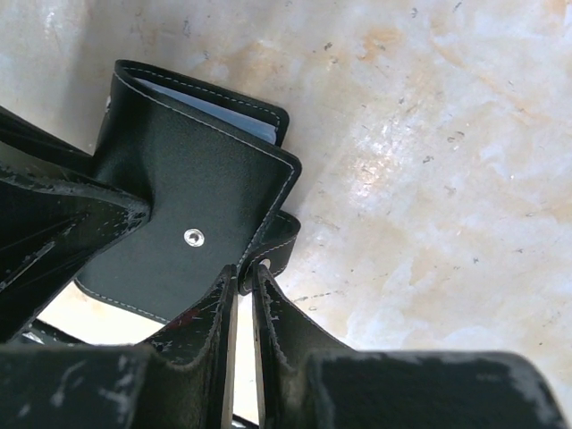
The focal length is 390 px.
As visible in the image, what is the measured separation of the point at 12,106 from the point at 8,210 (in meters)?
0.090

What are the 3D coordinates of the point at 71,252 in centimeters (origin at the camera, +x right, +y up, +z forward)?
(-7.4, -1.3, 12.7)

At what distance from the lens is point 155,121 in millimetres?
141

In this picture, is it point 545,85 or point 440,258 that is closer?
point 545,85

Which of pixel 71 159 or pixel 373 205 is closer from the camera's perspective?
pixel 71 159

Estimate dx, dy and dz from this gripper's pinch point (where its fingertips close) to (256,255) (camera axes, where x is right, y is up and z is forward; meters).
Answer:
(0.004, 0.006, 0.004)

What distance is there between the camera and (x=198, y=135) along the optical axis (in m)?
0.143

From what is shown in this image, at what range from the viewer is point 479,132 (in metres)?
0.158

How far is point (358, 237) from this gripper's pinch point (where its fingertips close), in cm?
5.9

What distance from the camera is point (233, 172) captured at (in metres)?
0.149

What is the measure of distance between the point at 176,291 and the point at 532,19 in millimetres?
175

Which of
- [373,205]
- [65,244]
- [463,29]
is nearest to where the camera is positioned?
[65,244]

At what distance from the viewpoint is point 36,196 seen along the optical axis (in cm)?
10.1

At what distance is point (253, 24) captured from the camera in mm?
144

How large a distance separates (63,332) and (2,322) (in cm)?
11.8

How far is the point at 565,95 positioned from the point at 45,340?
0.278 metres

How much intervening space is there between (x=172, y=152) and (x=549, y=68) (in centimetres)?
14.3

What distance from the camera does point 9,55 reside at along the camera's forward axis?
0.150 m

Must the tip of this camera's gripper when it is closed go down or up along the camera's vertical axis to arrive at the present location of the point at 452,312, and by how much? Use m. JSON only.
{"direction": "down", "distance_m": 0.026}

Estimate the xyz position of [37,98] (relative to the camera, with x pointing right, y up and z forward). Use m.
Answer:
(-0.106, 0.050, 0.157)

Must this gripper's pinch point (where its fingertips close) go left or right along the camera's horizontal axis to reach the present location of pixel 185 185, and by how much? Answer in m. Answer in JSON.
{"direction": "left", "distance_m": 0.025}

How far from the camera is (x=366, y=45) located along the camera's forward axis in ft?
0.478

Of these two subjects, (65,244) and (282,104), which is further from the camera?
(282,104)

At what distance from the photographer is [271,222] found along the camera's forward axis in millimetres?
161

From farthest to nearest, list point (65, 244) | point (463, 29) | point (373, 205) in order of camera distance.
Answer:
point (373, 205) → point (463, 29) → point (65, 244)

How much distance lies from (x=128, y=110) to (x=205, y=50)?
0.038 meters

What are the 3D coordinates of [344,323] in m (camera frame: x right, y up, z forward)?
(0.030, -0.055, 0.200)
